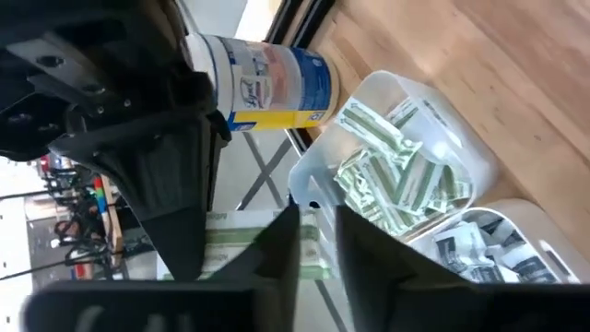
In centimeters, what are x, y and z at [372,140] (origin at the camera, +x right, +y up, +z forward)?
(7.4, 2.7, 29.0)

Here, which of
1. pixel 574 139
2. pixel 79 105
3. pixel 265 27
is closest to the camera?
pixel 79 105

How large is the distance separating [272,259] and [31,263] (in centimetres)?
406.8

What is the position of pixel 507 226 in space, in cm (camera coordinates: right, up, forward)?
(17.6, -4.9, 24.8)

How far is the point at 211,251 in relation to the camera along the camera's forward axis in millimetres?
142

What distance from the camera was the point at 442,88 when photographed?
0.29 m

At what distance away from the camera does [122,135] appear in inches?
4.65

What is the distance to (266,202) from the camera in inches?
85.37

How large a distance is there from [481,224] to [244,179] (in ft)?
7.21

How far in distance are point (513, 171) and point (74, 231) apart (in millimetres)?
3828

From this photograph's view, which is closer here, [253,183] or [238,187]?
[253,183]

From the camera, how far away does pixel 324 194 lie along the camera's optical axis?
1.295ft

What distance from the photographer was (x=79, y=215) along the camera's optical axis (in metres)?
3.05

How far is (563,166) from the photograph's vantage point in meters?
0.23

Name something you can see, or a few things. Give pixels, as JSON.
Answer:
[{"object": "clear bin", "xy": [410, 111]}]

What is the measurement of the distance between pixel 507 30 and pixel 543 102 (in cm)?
6.6

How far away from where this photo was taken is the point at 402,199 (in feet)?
0.93

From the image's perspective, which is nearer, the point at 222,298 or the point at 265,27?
the point at 222,298
